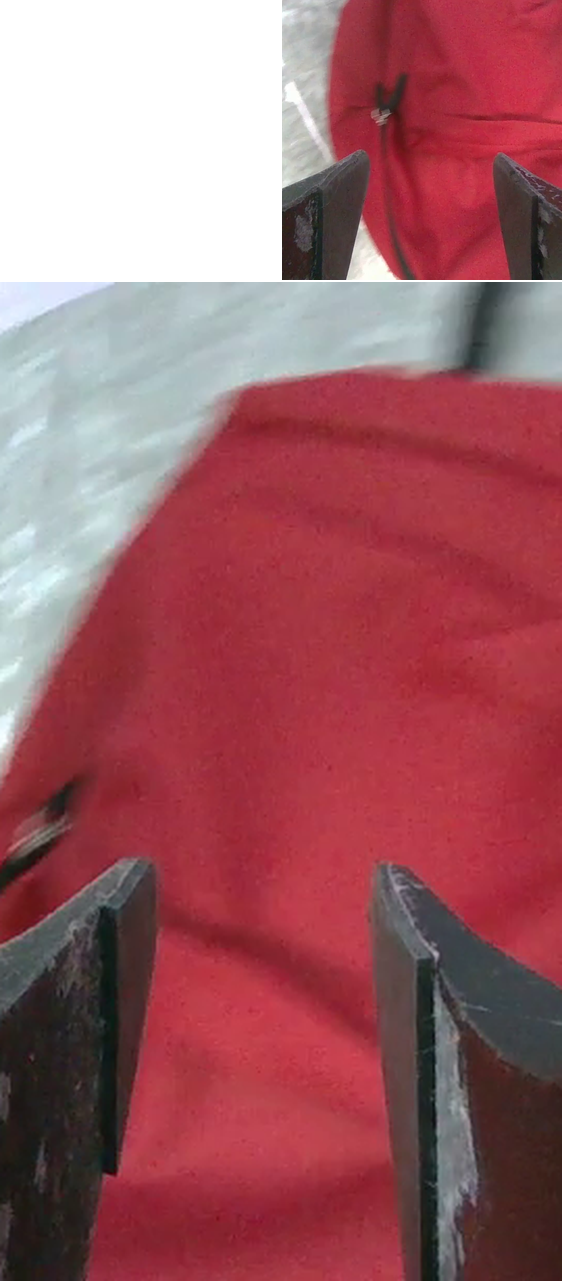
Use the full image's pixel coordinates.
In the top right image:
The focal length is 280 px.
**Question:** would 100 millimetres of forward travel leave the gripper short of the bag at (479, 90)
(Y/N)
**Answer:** Y

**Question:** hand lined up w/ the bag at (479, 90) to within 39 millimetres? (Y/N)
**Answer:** N

